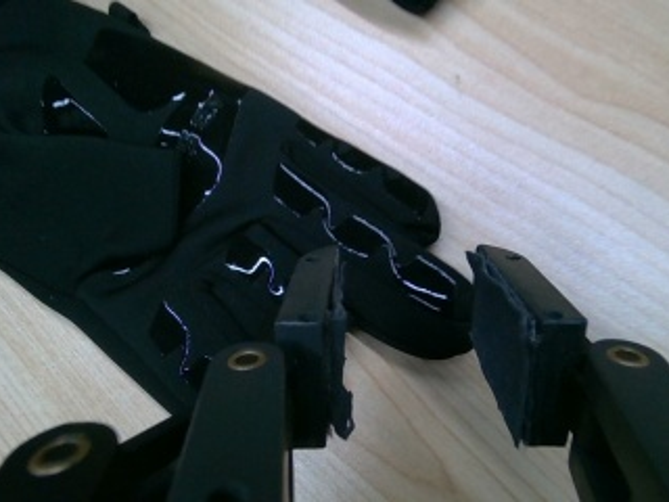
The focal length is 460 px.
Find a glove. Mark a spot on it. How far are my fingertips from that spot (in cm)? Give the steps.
Where the fingertips would meet: at (405, 277), depth ≈ 11.2 cm
Glove: at (136, 183), depth ≈ 14.6 cm
Forward = object depth - fingertip depth = 14.6 - 11.2 = 3.4 cm
Right of the fingertips ≈ -8.4 cm
Down from the fingertips ≈ -2.8 cm
Distance = √(forward² + right² + down²) = √(3.4² + (-8.4)² + (-2.8)²) = 9.5 cm
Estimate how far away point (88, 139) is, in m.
0.152
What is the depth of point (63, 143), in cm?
15.2
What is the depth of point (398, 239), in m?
0.137
